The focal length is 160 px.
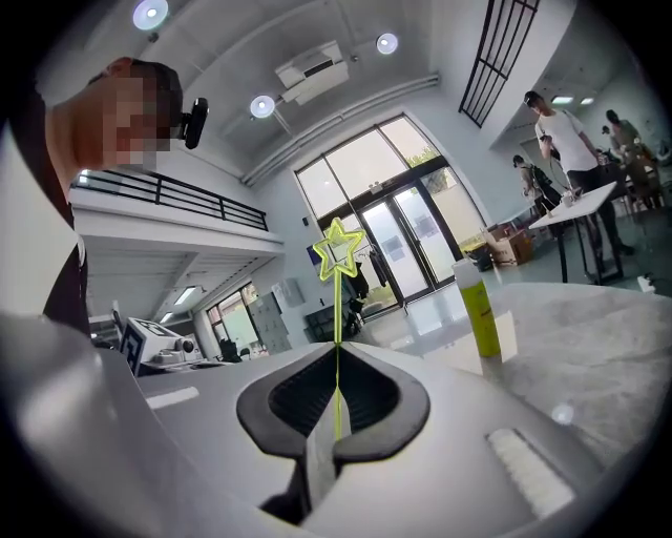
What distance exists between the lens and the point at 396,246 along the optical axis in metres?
3.383

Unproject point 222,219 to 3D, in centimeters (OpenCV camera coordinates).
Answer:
(-226.1, -90.9, 263.2)

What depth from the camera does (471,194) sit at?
2752mm

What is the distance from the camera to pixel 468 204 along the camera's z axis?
114.28 inches

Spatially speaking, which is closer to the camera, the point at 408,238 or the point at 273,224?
the point at 408,238

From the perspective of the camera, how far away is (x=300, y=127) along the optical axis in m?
3.585

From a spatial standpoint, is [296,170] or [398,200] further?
[296,170]

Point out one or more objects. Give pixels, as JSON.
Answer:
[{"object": "stick", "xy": [339, 314]}]

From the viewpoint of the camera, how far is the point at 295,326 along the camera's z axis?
3.286 meters

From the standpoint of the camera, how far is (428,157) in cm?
315.1

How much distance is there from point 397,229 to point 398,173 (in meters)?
1.373

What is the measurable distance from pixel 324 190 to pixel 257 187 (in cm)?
210.7

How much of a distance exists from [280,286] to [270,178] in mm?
3128

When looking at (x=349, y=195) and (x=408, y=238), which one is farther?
(x=349, y=195)

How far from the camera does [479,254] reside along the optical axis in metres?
2.563

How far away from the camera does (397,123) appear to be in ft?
11.027

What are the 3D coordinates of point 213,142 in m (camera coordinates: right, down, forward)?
(-3.195, -3.173, 2.823)

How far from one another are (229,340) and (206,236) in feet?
14.489
